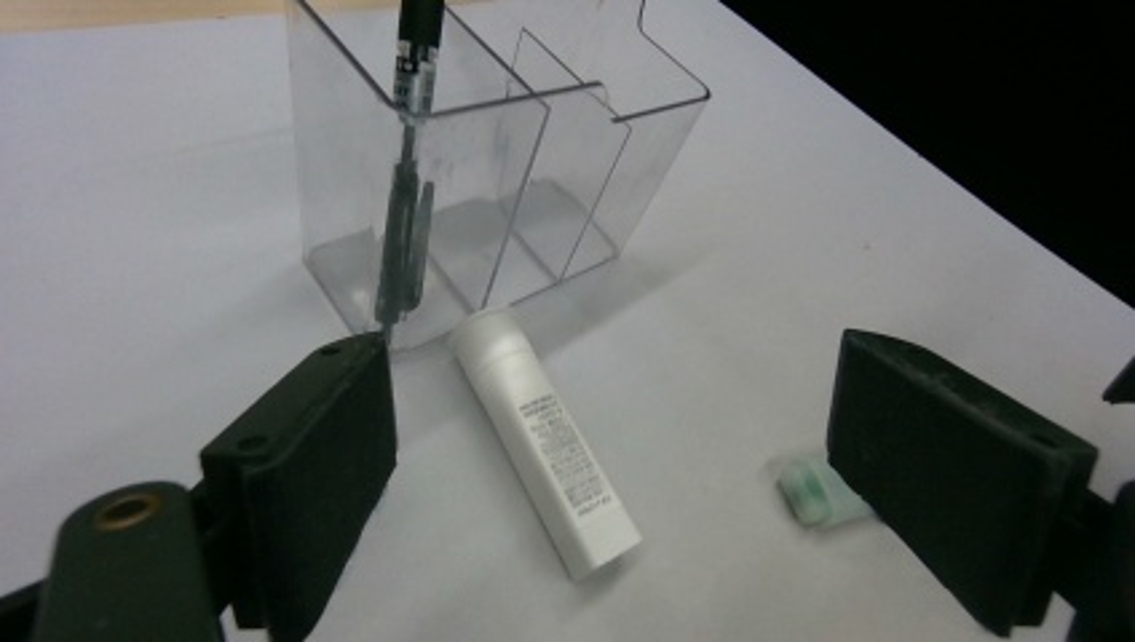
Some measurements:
Query: How far does the white tube extend at its longest? In millimeters, please. No need to be exact.
Result: 87 mm
Query: What's the actual width across the white tube? In millimeters, please. No need to be exact.
Result: 23 mm
Query: Need depth of the white tube from the camera. In millimeters, please. No need to be exact.
Result: 176 mm
